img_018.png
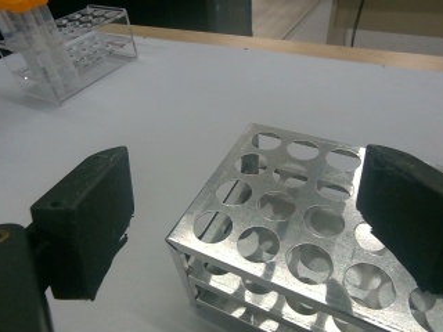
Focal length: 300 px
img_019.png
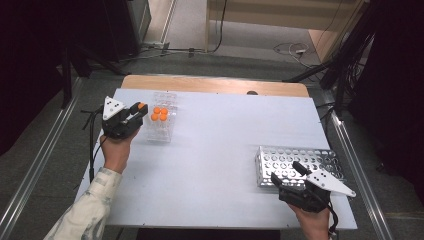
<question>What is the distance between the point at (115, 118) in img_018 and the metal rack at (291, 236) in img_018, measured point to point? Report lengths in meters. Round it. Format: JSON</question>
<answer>{"answer_m": 0.28}</answer>
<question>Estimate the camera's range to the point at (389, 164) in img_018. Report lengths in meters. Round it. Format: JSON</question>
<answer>{"answer_m": 0.08}</answer>
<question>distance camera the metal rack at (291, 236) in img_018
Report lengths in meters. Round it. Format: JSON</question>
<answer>{"answer_m": 0.14}</answer>
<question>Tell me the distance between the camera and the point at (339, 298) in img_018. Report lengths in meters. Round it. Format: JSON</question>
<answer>{"answer_m": 0.11}</answer>
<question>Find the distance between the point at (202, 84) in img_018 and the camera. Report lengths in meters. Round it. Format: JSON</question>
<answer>{"answer_m": 0.40}</answer>
